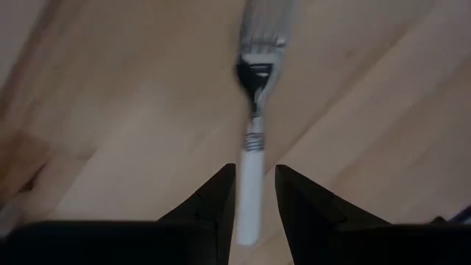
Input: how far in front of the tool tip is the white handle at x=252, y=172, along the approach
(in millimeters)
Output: 30mm
